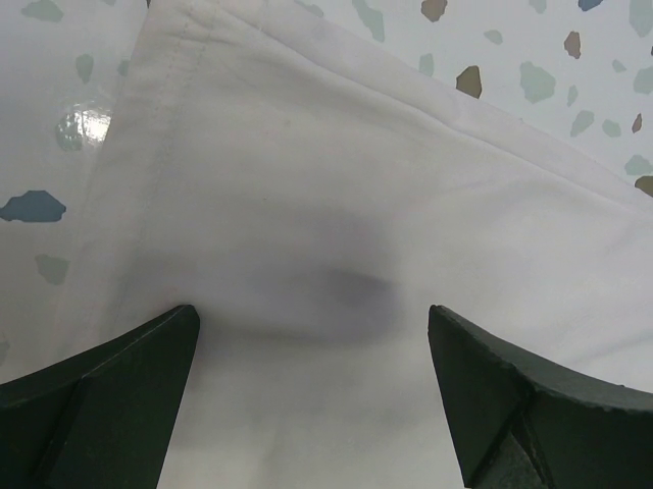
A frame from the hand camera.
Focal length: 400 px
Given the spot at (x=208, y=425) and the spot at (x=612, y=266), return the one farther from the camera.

The spot at (x=612, y=266), it's more distant.

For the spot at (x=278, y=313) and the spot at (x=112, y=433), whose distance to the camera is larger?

I think the spot at (x=278, y=313).

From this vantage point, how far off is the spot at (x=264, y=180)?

Roughly 14.9 cm.

